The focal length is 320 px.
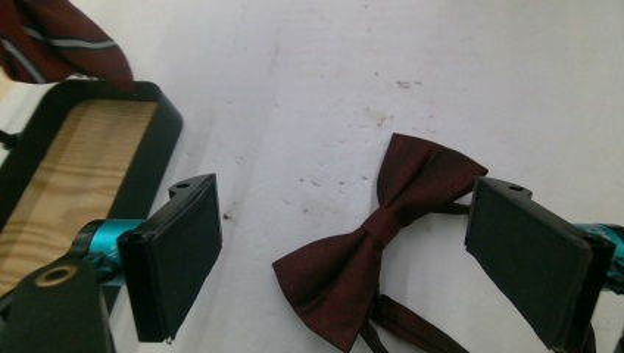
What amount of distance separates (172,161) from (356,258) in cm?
14.6

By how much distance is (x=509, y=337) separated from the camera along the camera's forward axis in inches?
5.92

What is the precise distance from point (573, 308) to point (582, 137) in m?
0.167

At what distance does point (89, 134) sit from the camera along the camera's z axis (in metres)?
0.233

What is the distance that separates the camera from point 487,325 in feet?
0.504

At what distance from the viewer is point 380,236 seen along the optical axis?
0.157 metres

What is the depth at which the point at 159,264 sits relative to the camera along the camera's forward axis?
0.062m

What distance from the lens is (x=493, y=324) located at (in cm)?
15.3

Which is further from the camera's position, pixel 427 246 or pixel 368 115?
pixel 368 115

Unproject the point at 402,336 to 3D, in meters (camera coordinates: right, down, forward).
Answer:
(0.044, 0.078, 0.155)

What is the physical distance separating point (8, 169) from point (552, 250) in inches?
11.53

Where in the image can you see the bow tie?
[368,250]

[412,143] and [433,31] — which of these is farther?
[433,31]

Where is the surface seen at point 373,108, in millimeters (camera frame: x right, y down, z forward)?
(40, -46, 213)

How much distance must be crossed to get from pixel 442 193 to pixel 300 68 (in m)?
0.138

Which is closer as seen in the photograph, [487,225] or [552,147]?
[487,225]

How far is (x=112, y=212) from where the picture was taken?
0.180 m

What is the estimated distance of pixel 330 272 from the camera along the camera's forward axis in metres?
0.161
